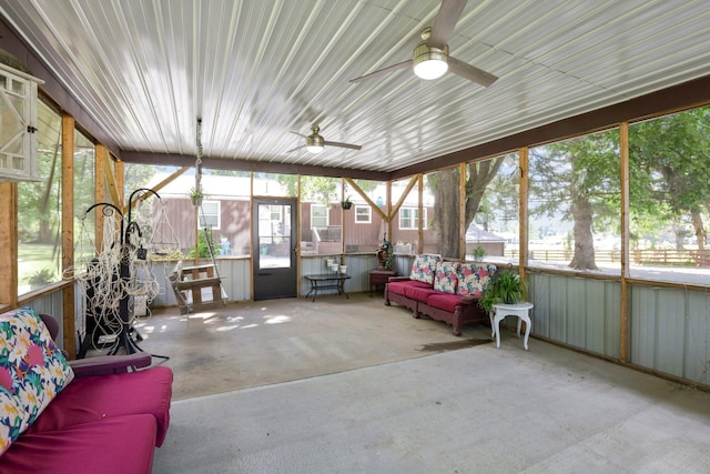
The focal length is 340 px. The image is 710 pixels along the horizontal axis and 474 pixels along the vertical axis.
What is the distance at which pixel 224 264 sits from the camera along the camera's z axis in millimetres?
6855

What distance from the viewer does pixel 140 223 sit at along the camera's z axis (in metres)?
4.69

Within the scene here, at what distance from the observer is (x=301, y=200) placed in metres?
7.50

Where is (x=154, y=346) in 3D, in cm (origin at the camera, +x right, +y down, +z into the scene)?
(-252, 138, 422)

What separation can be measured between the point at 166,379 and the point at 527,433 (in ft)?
8.40

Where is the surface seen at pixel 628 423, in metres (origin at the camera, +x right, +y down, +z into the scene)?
(2.09, 1.42, 2.56)

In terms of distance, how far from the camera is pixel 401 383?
3205 mm

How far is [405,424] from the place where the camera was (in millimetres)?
2525

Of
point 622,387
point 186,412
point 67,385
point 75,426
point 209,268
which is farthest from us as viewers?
point 209,268

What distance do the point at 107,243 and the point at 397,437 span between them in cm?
390

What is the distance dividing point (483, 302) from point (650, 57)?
3.09 metres

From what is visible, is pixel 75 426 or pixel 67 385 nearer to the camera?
pixel 75 426

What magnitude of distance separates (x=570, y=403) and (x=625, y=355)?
1.44 m

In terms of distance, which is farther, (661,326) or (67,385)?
(661,326)

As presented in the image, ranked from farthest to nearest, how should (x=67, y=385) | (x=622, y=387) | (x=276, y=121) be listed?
(x=276, y=121) → (x=622, y=387) → (x=67, y=385)

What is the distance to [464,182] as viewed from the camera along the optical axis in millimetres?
5992

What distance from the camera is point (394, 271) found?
7.76 m

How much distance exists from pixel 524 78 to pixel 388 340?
3.40 meters

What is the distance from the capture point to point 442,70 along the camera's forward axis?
230 cm

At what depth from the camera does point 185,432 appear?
94.4 inches

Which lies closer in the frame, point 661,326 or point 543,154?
point 661,326

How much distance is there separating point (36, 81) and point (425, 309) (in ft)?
16.7

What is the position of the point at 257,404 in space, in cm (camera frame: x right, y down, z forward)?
(-81, 140, 281)
